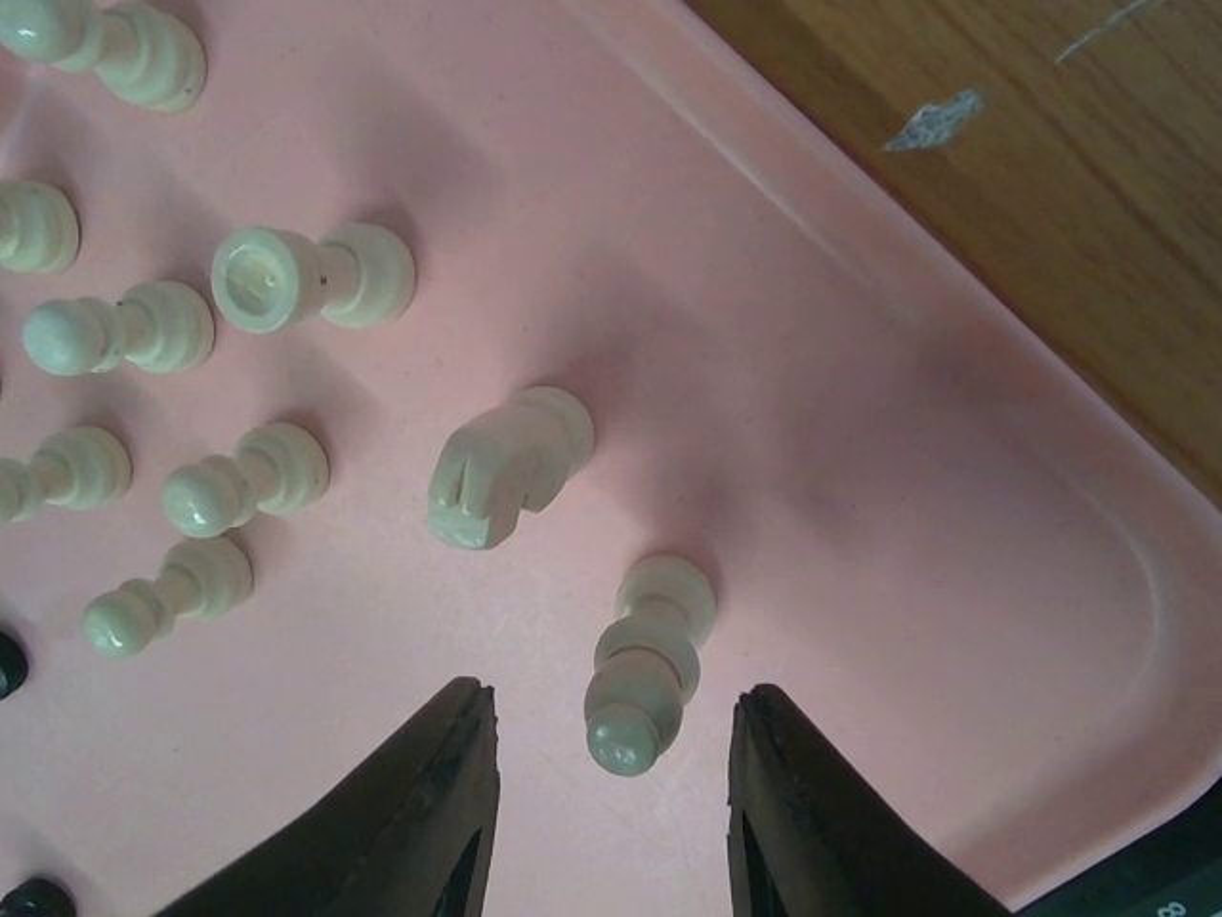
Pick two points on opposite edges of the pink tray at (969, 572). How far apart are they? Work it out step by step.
Physical size ≈ 17.1 cm
Edges: (136, 458), (1158, 458)
Size in pixels = 1158 − 136 = 1022 px
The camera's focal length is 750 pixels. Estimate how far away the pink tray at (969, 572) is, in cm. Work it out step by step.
Depth = focal length × physical size ÷ size in pixels = 750 × 17.1 ÷ 1022 = 12.5 cm
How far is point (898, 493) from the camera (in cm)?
11.5
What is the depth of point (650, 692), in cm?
9.3
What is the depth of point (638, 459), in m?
0.12
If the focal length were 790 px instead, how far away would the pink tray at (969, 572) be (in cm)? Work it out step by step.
Depth = focal length × physical size ÷ size in pixels = 790 × 17.1 ÷ 1022 = 13.2 cm
